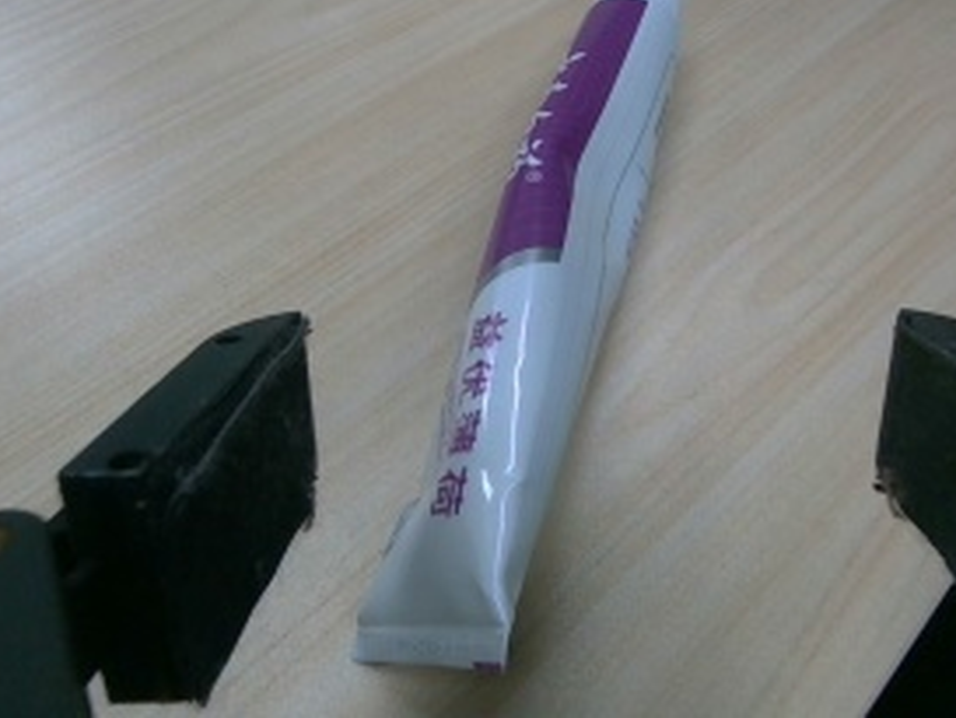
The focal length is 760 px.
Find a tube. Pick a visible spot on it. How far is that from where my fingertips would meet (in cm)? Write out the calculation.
Where the fingertips would meet: pixel (608, 341), depth ≈ 11.2 cm
Tube: pixel (551, 281), depth ≈ 14.5 cm
Ahead = object depth - fingertip depth = 14.5 - 11.2 = 3.3 cm
Right of the fingertips ≈ -0.8 cm
Down from the fingertips ≈ -0.9 cm
Straight-line distance = √(ahead² + right² + down²) = √(3.3² + (-0.8)² + (-0.9)²) = 3.5 cm
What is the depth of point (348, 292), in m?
0.180
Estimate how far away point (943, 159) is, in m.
0.215
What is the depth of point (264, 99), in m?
0.224
